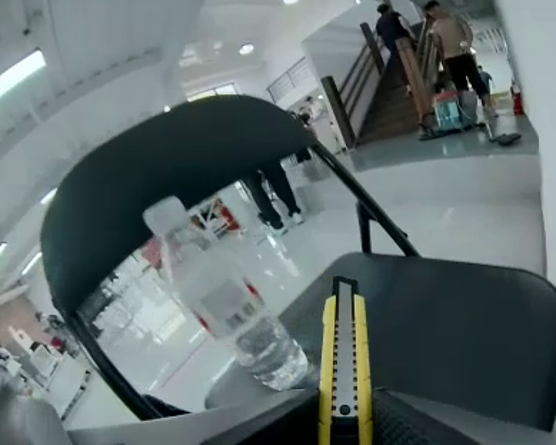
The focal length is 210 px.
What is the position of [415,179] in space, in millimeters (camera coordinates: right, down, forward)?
(941, -356, 1354)

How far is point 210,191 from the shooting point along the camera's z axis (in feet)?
1.112

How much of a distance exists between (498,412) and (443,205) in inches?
57.71

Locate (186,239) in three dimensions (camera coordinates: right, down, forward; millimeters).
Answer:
(-78, 12, 190)

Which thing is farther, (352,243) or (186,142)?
(352,243)

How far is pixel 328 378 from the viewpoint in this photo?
8.7 centimetres

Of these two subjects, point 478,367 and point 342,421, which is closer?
point 342,421

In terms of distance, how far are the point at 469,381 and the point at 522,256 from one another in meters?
0.886

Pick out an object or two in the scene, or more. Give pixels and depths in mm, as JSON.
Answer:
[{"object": "knife", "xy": [346, 398], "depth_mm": 78}, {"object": "bottle", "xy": [226, 302], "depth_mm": 192}, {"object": "staircase", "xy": [390, 108], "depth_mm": 3445}, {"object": "seat", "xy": [468, 324], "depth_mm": 164}]

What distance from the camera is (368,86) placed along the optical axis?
3.967 meters

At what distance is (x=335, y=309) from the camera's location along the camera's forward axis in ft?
0.376

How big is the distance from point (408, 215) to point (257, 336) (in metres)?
1.452

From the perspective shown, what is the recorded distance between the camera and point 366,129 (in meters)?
3.770

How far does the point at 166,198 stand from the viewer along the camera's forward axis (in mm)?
321

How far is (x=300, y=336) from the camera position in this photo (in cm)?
31.4

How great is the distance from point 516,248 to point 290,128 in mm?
1014

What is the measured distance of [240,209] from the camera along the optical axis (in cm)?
404.2
